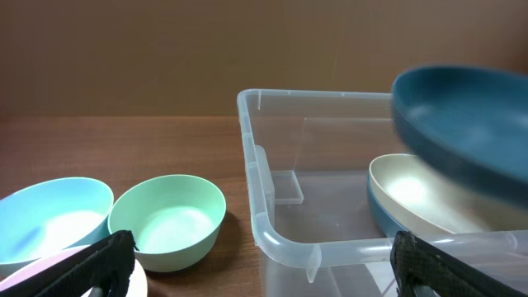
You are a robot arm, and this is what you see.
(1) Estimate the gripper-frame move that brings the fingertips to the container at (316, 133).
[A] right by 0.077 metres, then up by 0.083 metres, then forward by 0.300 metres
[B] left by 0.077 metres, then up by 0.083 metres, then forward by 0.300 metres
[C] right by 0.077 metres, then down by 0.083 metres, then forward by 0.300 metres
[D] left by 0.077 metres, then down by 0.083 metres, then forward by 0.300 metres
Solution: C
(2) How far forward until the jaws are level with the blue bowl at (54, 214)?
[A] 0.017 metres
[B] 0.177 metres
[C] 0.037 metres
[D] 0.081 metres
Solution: B
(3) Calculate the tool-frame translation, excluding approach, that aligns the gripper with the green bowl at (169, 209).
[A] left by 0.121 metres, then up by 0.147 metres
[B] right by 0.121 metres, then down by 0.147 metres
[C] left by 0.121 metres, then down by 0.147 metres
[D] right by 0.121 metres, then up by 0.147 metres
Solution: C
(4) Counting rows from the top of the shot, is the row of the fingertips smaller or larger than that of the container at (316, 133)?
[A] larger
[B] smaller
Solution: A
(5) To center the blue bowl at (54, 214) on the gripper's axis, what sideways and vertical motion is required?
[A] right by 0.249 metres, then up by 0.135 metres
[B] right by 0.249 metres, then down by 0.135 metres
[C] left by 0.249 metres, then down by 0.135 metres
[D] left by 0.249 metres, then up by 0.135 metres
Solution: C
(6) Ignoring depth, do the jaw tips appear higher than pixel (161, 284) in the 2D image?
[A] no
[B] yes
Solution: B
